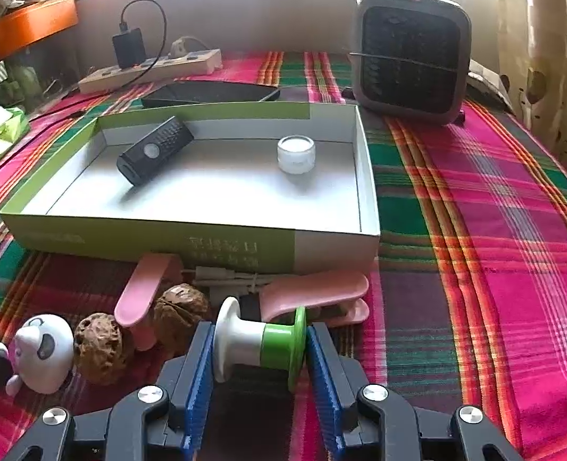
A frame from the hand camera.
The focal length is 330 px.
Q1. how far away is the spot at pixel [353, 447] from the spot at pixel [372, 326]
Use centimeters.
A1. 8.6

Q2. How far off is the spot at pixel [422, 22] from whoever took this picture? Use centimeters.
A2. 23.2

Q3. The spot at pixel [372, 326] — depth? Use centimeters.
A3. 14.5

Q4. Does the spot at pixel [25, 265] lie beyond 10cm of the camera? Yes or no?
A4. Yes.

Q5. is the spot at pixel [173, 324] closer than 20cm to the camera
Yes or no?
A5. Yes.

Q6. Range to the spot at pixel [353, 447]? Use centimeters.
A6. 6.3

